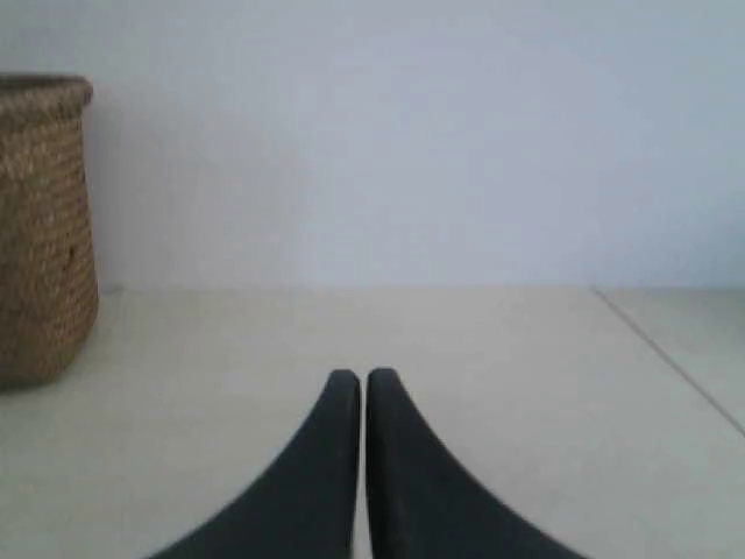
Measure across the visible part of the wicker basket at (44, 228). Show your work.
Physical size ~ 28.8 cm
Edge pixels: (49, 75), (49, 381)
Size in pixels = 381 - 75 = 306 px
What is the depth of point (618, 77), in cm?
62.2
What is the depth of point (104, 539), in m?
0.36
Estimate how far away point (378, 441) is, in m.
0.09
